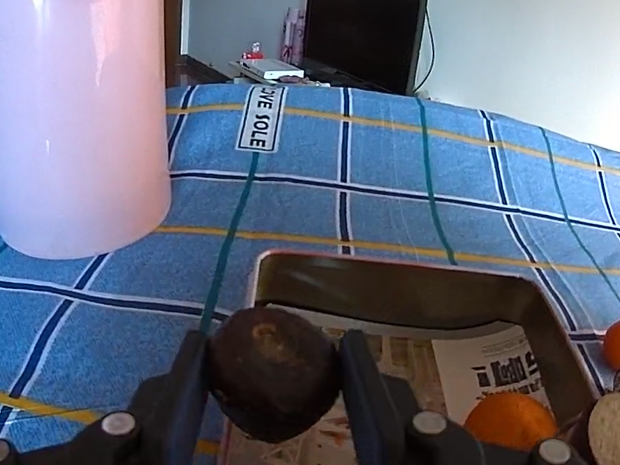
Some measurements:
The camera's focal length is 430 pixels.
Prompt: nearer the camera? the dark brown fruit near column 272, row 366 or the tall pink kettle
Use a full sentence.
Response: Looking at the dark brown fruit near column 272, row 366 and the tall pink kettle, what sits nearer the lens is the dark brown fruit.

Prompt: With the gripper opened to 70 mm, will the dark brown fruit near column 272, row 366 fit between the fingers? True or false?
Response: true

